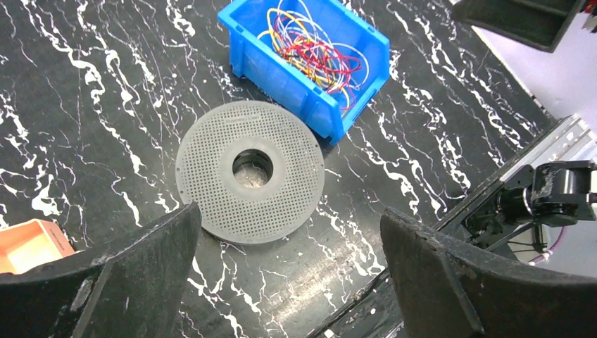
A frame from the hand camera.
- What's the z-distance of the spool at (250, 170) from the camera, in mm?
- 474 millimeters, roughly.
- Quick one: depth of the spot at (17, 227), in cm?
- 34.4 centimeters from the camera.
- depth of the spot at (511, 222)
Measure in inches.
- About 20.5 inches from the camera.
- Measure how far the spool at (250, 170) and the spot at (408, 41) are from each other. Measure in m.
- The distance is about 0.418 meters.
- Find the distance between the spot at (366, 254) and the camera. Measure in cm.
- Close to 47.5 centimeters.
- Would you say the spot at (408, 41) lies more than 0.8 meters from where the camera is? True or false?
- False.
